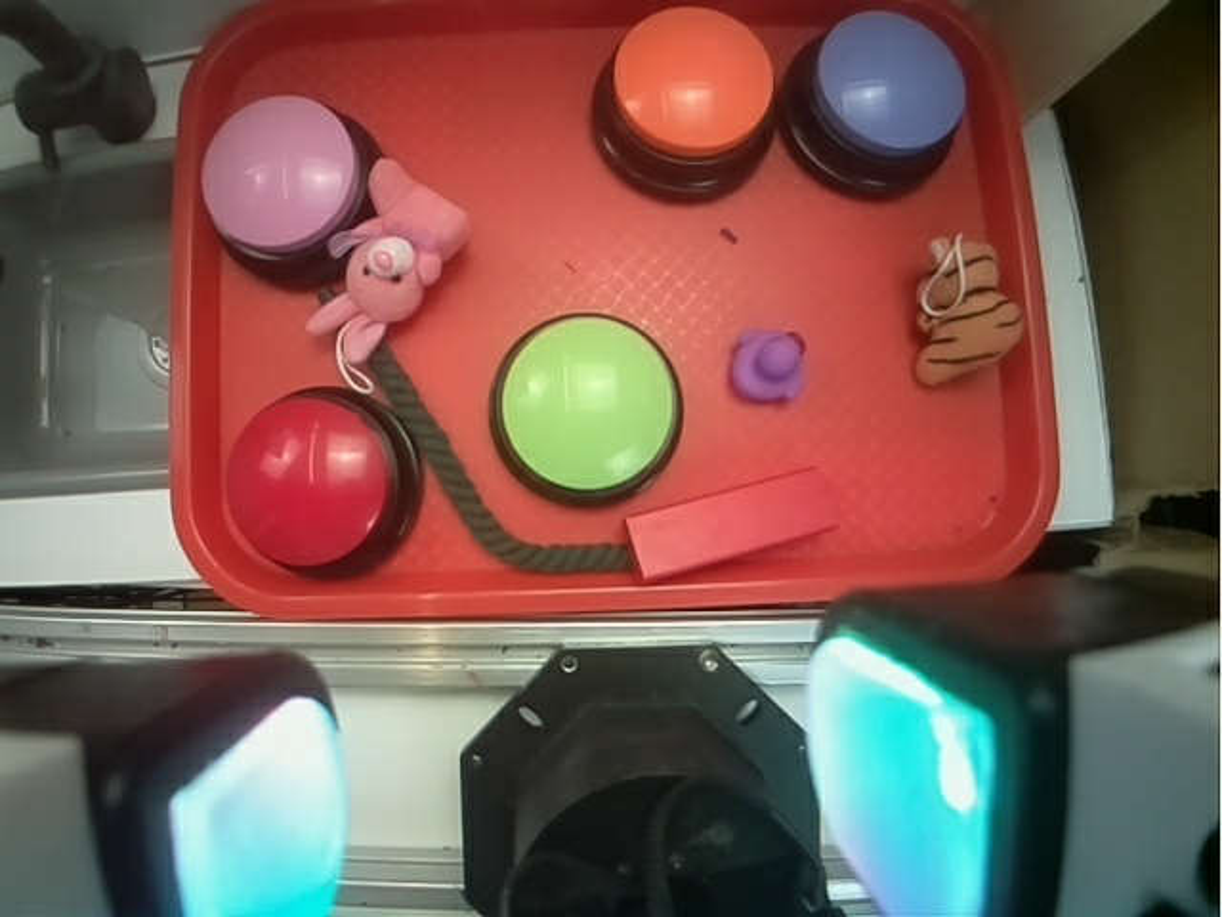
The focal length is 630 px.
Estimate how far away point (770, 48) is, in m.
0.301
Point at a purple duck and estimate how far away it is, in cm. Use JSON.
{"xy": [768, 365], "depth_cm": 27.1}
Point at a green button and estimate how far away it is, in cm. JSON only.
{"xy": [587, 409], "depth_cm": 26.2}
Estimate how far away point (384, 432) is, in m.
0.275
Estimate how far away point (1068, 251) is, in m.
0.307
